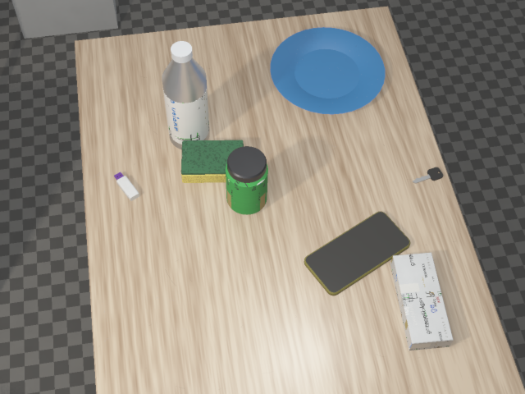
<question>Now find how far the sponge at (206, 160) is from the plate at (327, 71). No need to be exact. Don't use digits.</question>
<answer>twenty-nine centimetres</answer>
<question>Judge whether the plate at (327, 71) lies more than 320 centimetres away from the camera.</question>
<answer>no</answer>
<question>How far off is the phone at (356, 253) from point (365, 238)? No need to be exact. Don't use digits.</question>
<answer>three centimetres</answer>
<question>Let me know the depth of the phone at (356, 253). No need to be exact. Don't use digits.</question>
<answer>one hundred seventeen centimetres</answer>
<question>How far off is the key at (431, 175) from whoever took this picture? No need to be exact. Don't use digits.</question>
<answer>one hundred twenty-six centimetres</answer>
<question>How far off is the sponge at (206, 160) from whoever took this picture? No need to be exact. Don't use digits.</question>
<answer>one hundred twenty-three centimetres</answer>
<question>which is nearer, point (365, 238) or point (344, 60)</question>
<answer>point (365, 238)</answer>
